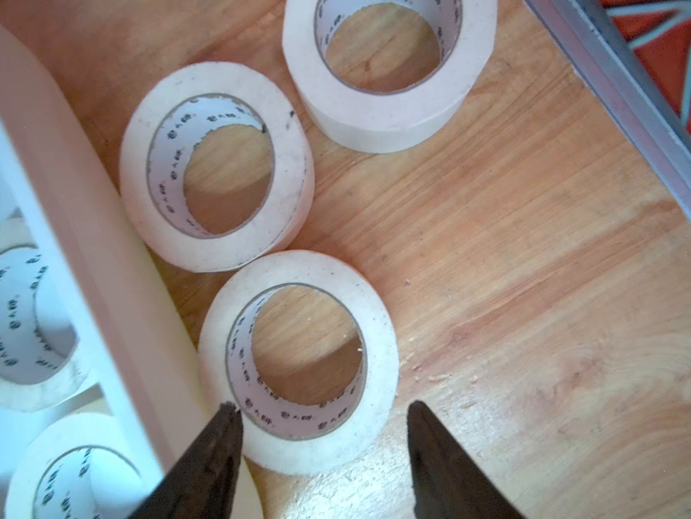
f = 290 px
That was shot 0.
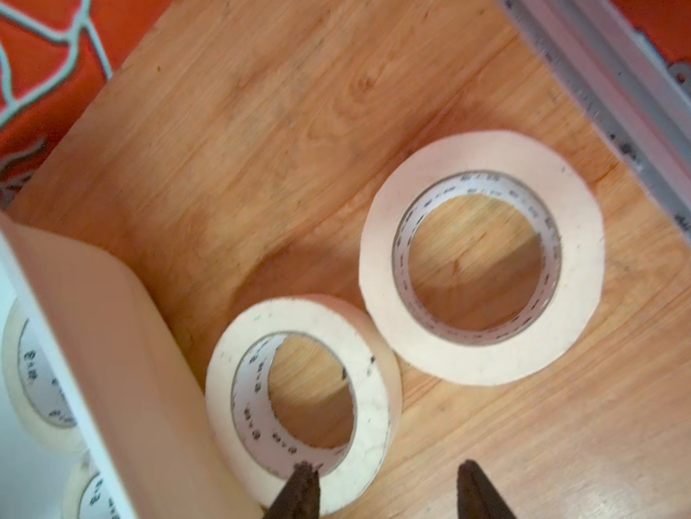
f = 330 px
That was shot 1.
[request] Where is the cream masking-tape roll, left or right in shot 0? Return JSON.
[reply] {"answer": "left"}
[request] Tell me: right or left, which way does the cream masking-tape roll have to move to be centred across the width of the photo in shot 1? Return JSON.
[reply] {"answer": "left"}
